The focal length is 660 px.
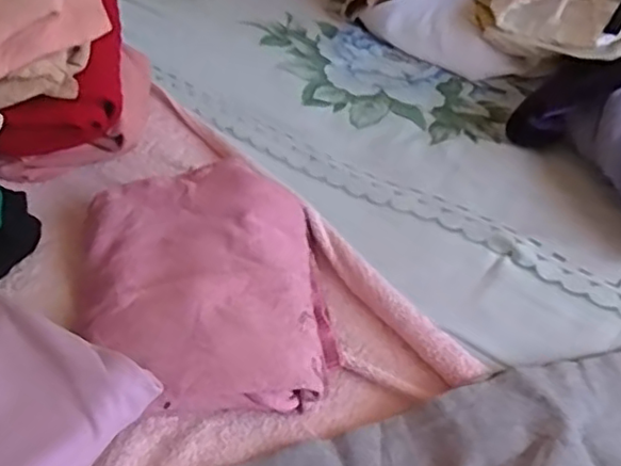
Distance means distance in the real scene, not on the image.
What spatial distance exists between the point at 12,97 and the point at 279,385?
335 millimetres

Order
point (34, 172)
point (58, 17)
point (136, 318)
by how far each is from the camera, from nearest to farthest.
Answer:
point (136, 318), point (58, 17), point (34, 172)

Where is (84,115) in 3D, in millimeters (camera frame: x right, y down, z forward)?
(-201, -101, 575)

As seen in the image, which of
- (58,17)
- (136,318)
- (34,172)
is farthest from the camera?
(34,172)

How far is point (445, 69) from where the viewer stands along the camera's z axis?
2.610ft

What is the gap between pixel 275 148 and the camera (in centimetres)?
67.9

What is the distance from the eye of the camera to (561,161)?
66.9 cm

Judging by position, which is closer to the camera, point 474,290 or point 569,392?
point 569,392

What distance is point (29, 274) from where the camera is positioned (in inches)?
21.31

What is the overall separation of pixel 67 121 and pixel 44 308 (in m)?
0.169

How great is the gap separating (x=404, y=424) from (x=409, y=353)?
0.240 ft

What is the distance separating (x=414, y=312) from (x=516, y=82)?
0.369 metres

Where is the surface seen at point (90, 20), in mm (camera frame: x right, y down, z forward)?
(-180, -168, 536)

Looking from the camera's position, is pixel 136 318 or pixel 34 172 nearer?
pixel 136 318

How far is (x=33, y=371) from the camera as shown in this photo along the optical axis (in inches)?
16.04

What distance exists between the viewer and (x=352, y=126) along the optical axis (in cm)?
71.1

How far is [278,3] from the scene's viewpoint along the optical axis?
2.798 ft

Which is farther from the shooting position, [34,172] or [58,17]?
[34,172]

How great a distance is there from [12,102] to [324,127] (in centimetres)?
30.8

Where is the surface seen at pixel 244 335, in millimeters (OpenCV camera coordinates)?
(-47, 73, 451)

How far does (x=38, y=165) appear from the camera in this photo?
631 millimetres

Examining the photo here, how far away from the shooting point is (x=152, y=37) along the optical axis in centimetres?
78.8

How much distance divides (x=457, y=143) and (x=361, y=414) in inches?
13.03
